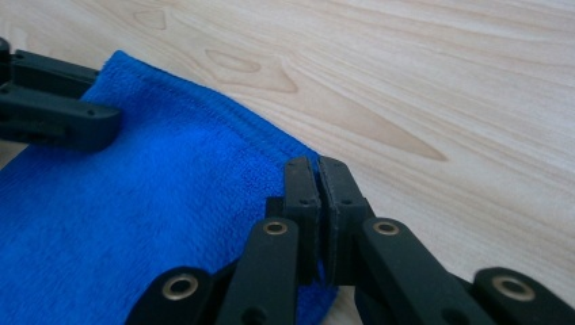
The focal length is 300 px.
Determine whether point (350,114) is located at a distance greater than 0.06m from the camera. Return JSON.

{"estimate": true}

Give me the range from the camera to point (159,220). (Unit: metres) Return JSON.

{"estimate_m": 0.097}

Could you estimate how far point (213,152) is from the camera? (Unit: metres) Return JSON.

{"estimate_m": 0.110}

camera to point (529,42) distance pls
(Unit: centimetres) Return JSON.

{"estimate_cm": 13.8}

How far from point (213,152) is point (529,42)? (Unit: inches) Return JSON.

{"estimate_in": 6.1}

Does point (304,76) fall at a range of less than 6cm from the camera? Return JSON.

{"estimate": false}

